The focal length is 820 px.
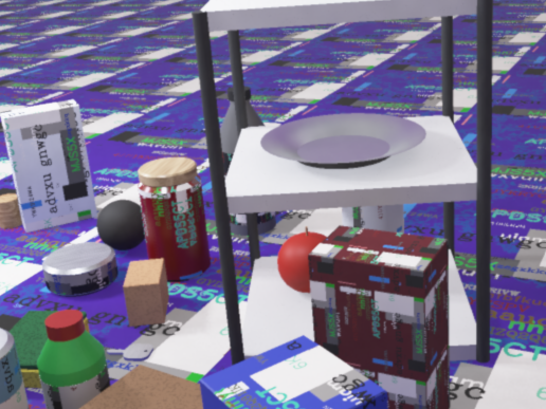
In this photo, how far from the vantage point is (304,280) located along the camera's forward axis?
86.0 cm

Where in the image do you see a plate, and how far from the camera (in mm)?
[343, 140], 839 mm

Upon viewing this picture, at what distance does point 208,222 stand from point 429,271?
0.573 m

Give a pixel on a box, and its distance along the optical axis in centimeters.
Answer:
(146,292), 87.6 centimeters

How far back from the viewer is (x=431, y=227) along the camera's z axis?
3.492ft

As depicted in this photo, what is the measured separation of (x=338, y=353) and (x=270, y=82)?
1.310 m

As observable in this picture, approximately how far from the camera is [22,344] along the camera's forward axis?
82.2 centimetres

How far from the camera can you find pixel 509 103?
1.588 m

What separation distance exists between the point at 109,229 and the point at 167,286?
0.487ft

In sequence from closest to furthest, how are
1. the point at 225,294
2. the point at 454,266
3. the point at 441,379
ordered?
the point at 441,379 < the point at 225,294 < the point at 454,266

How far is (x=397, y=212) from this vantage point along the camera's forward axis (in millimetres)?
849

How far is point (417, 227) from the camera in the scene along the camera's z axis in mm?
1068

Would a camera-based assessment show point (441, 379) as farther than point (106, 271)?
No

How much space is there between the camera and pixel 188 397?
644mm

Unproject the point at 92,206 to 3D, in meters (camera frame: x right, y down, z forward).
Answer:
(-0.260, 0.003, 1.192)

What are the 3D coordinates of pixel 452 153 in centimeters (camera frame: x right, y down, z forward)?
(17.4, -4.9, 78.3)

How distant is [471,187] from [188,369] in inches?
12.72

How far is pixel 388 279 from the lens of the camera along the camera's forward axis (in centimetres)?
61.8

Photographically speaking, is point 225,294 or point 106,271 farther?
point 106,271
